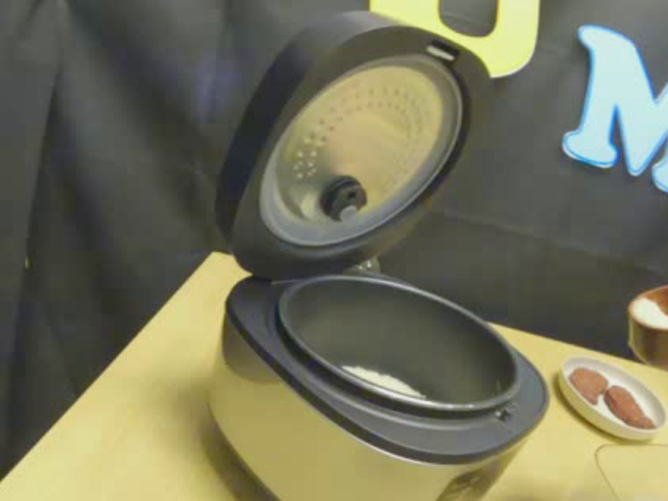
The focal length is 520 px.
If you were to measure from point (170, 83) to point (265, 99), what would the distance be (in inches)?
23.41

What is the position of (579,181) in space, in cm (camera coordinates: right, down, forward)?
(47.5, -15.6, 87.9)

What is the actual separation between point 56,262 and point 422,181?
2.515 ft

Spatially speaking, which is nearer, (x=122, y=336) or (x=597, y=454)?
(x=597, y=454)

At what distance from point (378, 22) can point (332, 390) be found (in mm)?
290

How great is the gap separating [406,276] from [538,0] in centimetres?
66.3

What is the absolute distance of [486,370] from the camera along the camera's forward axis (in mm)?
437

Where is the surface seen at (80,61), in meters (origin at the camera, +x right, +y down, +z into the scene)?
(-0.442, -0.418, 0.797)

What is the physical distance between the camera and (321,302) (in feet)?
1.564

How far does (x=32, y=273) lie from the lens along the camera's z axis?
0.898 meters

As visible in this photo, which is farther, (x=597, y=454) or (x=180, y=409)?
(x=597, y=454)

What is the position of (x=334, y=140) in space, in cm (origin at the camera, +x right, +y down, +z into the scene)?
(0.3, -10.5, 41.9)

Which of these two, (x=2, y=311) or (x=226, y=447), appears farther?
(x=2, y=311)

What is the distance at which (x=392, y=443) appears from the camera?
287 millimetres

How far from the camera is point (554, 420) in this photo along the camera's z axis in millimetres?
630

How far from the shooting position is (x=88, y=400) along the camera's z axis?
436 mm

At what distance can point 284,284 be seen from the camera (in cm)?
45.7

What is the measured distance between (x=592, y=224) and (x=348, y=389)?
781mm

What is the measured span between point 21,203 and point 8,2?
430 mm

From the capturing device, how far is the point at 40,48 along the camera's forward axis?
741 millimetres

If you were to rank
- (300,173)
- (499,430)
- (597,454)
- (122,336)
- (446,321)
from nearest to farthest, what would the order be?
(499,430) < (300,173) < (446,321) < (597,454) < (122,336)

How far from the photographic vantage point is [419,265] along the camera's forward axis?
93.4cm

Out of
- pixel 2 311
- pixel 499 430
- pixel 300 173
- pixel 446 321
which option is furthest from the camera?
pixel 2 311
